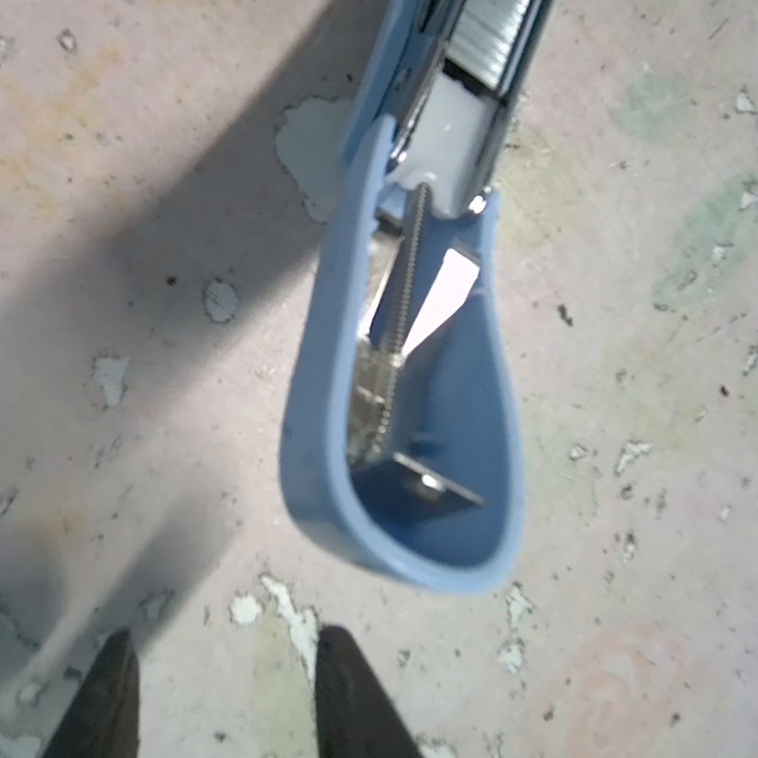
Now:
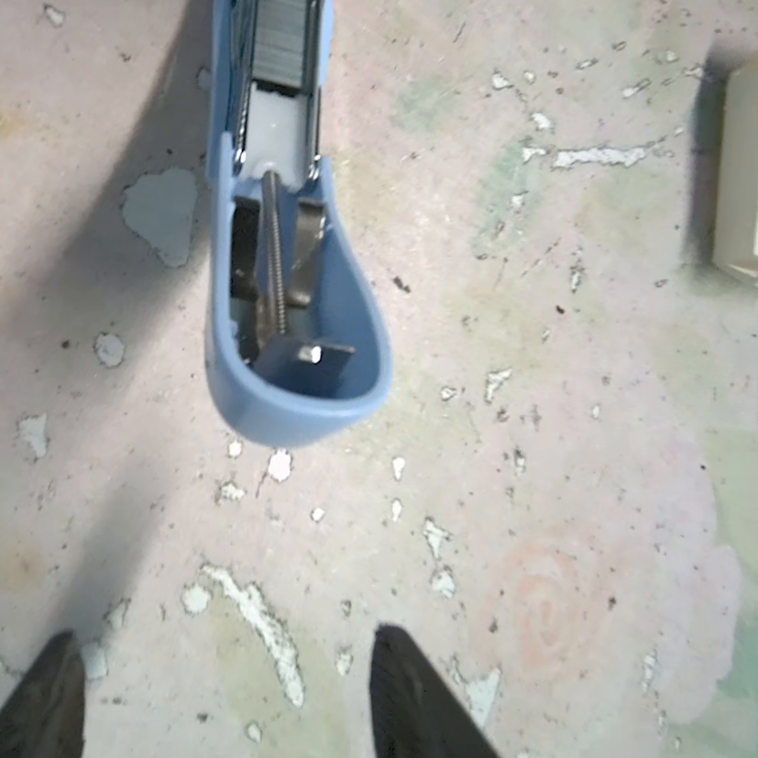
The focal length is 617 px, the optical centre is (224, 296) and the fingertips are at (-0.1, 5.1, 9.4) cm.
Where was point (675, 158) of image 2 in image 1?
out of view
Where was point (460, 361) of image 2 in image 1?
[601, 420]
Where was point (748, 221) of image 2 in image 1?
out of view
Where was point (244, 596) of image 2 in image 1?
[298, 619]
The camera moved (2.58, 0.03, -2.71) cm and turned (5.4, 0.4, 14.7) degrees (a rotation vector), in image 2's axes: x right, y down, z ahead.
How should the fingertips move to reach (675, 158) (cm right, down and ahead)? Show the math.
Match in image 1: out of view, so can't triangulate
Depth ≈ 18.2 cm
Right of the camera ≈ 13.3 cm
Down from the camera ≈ -3.8 cm
From the fingertips = (right, down, depth) - fingertips = (13.3, -3.8, 18.2) - (-0.1, 5.1, 9.4) = (13.4, -8.9, 8.8) cm
Would closing now pinch that exact spot? no
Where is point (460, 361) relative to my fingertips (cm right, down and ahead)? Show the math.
Match in image 1: (601, 420)
Lens distortion: small
Without the rotation = (601, 420) rotated by (-5.4, -0.4, -14.7) degrees = (628, 379)
Shift in x = 628 - 460 = 168 px
Pixels from centre = 628 - 224 = 404 px
Depth = (focal length * move right - pixels from centre * move ahead) / shift = (617 * 2.58 - 404 * (-2.71)) / 168 = (1591.86 - (-1094.84)) / 168 = 2686.7 / 168 = 16.0 cm
Right of the camera = (x - centre x) * depth / focal length = (460 - 224) * 16.0 / 617 = 6.1 cm
Down from the camera = (y - centre y) * depth / focal length = (361 - 296) * 16.0 / 617 = 1.7 cm
From the fingertips = (right, down, depth) - fingertips = (6.1, 1.7, 16.0) - (-0.1, 5.1, 9.4) = (6.2, -3.4, 6.6) cm
Would closing now pinch that exact spot? no
